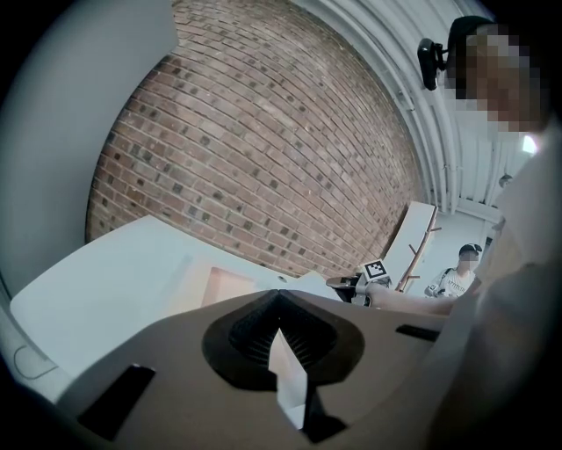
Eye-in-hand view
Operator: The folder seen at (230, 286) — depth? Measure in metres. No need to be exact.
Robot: Roughly 0.42 m from the viewpoint.
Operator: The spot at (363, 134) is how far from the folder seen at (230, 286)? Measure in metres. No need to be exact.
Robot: Estimated: 1.16 m.
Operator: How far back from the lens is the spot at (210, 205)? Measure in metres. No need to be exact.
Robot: Approximately 0.55 m.
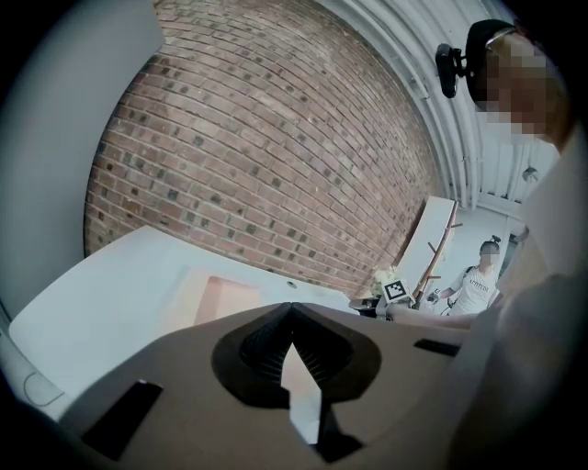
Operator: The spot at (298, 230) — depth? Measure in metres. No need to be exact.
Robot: Roughly 0.71 m from the viewpoint.
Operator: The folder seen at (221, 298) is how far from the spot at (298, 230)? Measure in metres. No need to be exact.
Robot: Estimated: 0.47 m.
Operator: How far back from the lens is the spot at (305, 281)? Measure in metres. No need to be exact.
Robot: Approximately 0.84 m.
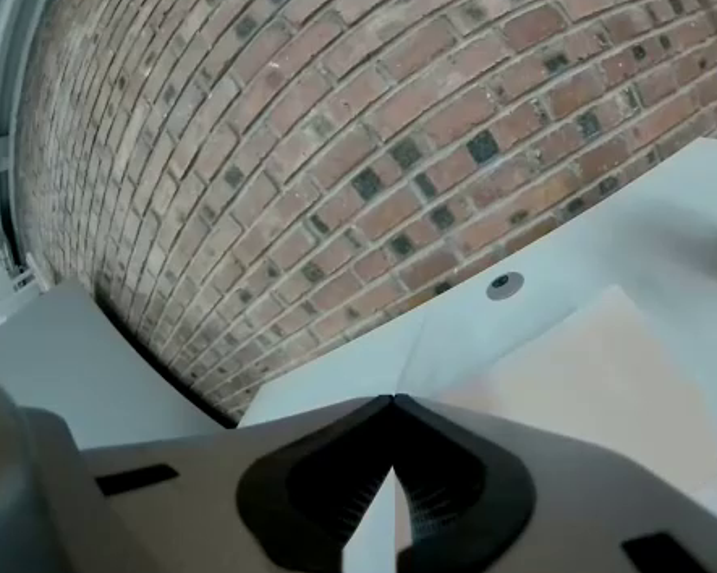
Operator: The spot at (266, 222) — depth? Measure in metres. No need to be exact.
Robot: Roughly 0.45 m from the viewpoint.
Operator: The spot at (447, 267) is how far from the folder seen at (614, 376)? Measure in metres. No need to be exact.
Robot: Estimated: 0.31 m.
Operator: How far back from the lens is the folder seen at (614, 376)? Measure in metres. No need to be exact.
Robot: Approximately 0.13 m.
